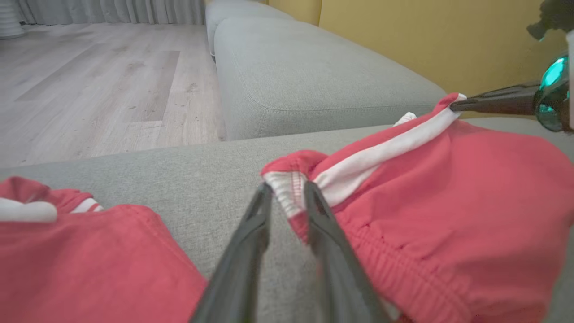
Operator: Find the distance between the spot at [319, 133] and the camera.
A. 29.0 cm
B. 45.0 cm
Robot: A
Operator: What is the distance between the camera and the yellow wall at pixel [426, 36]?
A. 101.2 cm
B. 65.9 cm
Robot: B
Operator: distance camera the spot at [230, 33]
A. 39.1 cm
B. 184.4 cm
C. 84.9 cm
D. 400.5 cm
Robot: C
